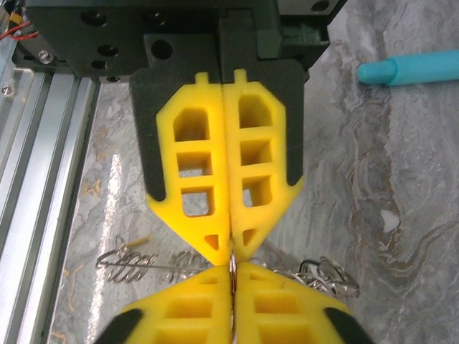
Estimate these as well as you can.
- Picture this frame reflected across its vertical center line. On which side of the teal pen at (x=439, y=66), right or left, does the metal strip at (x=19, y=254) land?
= right
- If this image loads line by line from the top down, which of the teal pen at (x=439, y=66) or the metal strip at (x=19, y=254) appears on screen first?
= the teal pen
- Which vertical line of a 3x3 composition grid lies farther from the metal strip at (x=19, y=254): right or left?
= right
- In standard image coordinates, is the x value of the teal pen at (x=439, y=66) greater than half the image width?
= yes
